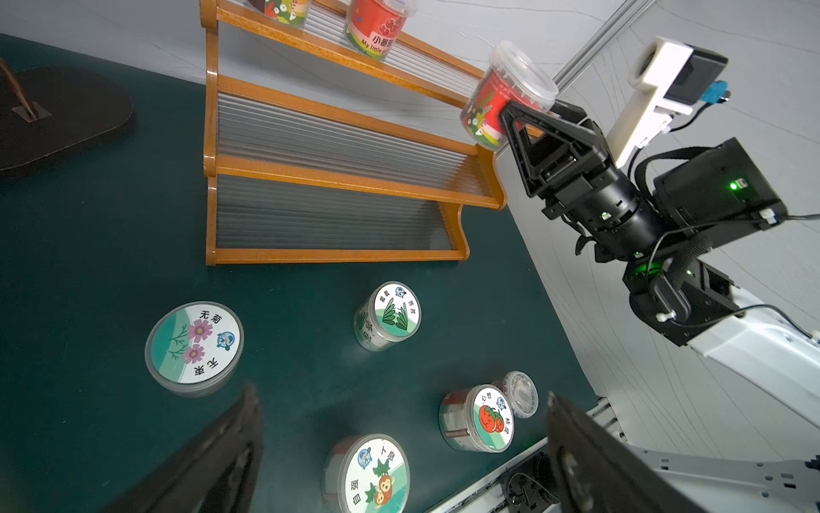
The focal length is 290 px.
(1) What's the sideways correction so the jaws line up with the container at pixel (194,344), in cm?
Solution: Taken left-right from the claw, the container at pixel (194,344) is located 21.4 cm to the left.
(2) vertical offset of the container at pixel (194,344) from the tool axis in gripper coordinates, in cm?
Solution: For the arm to point straight at the container at pixel (194,344), its up/down shift in the end effector's frame is 12.7 cm down.
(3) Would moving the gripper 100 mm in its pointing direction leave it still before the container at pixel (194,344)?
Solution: yep
